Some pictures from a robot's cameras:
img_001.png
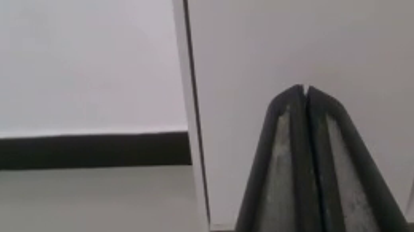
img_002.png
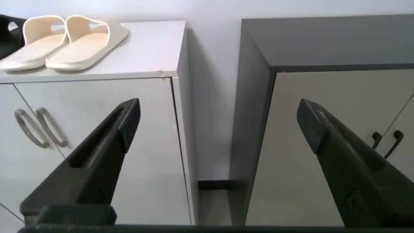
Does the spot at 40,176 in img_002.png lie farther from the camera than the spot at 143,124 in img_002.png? yes
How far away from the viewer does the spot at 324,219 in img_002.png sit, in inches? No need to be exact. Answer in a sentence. I'd estimate 24 inches.
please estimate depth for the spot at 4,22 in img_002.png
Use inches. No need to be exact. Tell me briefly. Approximately 16 inches.
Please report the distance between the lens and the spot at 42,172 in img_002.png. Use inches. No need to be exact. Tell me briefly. 18 inches.
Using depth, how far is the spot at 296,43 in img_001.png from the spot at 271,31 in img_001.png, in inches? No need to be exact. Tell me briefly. Estimated: 1 inch.
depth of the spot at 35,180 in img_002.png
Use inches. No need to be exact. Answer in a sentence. It's about 18 inches away.
